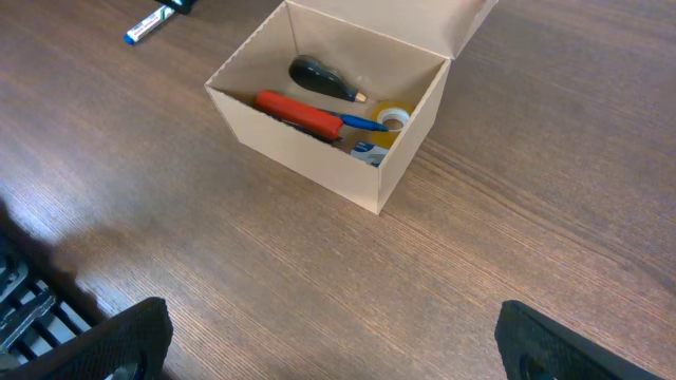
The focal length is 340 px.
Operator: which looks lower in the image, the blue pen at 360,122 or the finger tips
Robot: The finger tips
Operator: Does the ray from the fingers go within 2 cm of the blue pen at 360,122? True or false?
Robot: False
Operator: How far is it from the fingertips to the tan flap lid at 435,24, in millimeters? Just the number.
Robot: 332
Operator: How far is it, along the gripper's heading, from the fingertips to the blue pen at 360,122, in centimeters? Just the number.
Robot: 30
